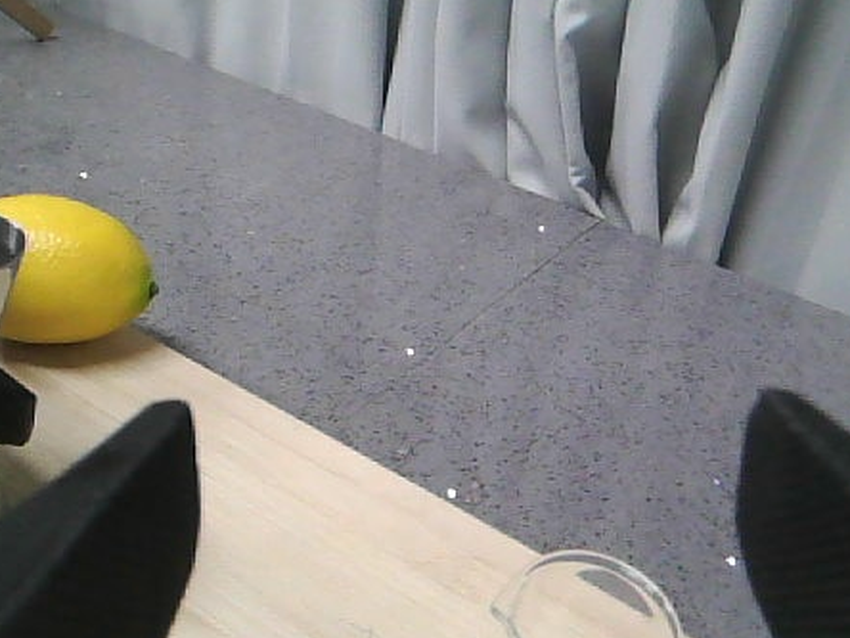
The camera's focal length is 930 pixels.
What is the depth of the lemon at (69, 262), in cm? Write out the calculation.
Physical size ~ 6.4 cm
Edge pixels: (59, 196), (83, 342)
Apparent size = sqrt((83 - 59)**2 + (342 - 196)**2) = 148 px
Distance from the camera = focal length * physical size / apparent size = 930 * 6.4 / 148 = 40.2 cm
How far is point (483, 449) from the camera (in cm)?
43.2
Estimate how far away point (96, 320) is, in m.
0.399
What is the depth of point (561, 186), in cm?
68.3
